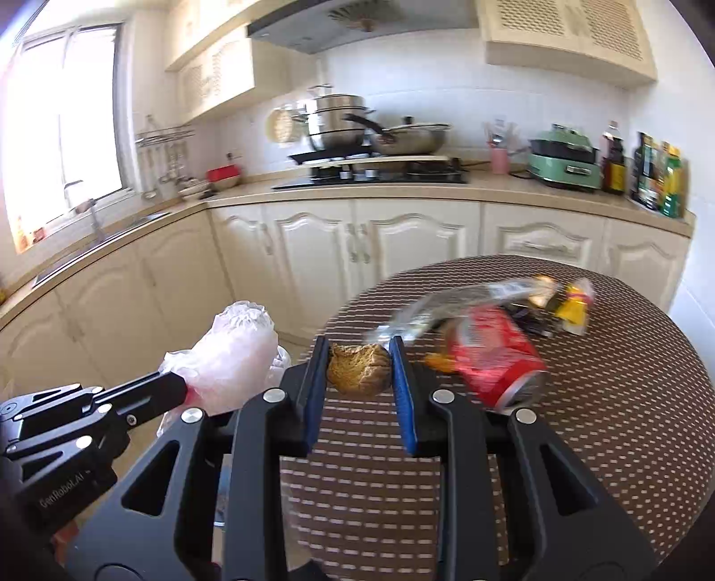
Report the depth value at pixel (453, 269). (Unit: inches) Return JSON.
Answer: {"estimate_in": 17.8}
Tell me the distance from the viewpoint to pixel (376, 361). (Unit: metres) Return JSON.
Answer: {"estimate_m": 0.111}
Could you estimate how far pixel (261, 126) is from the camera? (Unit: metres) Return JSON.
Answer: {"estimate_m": 1.506}
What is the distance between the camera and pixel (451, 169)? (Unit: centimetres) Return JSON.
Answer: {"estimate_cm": 97.3}
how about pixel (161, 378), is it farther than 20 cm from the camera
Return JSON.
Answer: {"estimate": false}
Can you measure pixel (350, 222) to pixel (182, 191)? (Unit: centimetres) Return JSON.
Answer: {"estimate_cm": 126.9}
